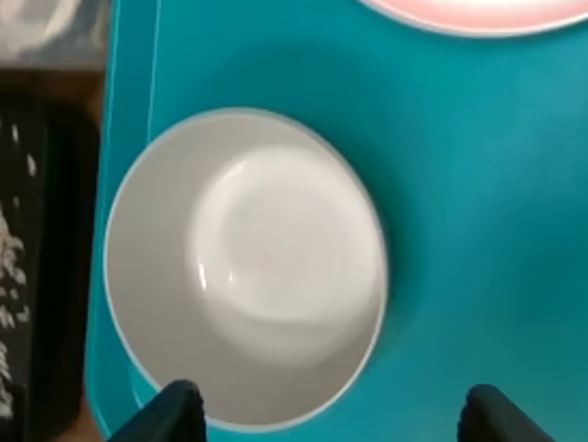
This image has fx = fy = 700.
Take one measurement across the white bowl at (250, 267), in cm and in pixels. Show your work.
Real size ≈ 12.5 cm
Edge pixels: (246, 108), (246, 430)
Apparent size = 430 - 108 = 322 px
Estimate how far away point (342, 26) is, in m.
0.297
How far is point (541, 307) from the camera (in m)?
0.267
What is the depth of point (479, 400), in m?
0.088
